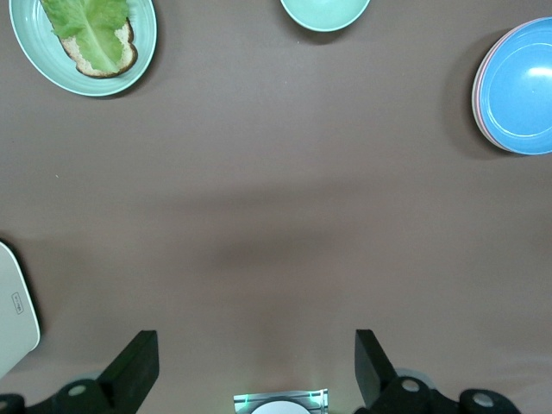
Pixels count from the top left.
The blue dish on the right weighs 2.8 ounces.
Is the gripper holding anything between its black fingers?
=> No, the gripper's fingers are apart and nothing is held between them.
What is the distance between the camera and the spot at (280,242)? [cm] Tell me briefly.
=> 59.4 centimetres from the camera.
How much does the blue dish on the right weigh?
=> The blue dish weighs 2.8 ounces.
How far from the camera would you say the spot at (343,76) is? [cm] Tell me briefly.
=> Close to 52.3 centimetres.
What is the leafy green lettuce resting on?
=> The lettuce is resting on a slice of bread.
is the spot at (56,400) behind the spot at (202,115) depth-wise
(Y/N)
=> N
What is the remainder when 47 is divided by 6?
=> The remainder is 5.
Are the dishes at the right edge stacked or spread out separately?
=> They are stacked, with a blue one on top.
